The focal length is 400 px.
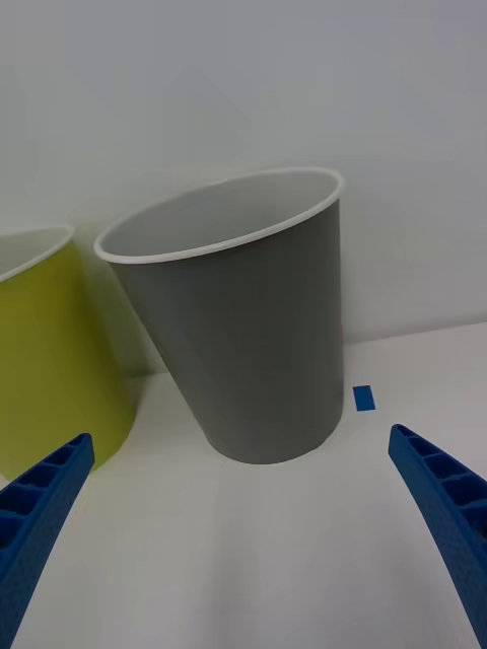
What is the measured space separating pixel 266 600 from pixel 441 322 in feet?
1.24

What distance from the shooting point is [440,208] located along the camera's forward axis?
16.52 inches

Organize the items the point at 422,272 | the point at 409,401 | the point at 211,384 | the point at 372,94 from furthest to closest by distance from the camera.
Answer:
the point at 422,272 > the point at 409,401 > the point at 372,94 > the point at 211,384

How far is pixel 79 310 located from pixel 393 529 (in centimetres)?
32.7

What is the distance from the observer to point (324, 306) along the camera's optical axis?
0.31 metres

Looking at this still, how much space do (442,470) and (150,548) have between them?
0.953 ft

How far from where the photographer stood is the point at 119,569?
1.061 feet

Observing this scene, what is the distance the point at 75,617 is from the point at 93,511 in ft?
0.30

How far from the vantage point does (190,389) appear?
0.35 meters

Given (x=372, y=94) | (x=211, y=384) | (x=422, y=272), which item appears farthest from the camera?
(x=422, y=272)

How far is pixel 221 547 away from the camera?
32.0 cm

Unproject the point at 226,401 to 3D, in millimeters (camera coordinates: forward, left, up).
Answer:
(336, 13, -64)

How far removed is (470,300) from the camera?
480 mm

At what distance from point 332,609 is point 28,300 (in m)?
0.32

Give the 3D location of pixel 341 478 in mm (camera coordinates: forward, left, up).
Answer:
(350, -88, -135)

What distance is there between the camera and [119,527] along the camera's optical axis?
0.36m

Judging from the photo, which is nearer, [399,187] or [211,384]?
[211,384]

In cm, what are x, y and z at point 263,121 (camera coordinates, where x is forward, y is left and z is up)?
(37.7, -2.0, 19.5)

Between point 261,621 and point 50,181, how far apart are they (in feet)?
1.43

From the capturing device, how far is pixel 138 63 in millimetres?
354

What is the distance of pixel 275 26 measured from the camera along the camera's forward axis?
0.34 m

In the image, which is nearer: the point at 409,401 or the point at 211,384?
the point at 211,384

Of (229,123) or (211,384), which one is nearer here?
(211,384)
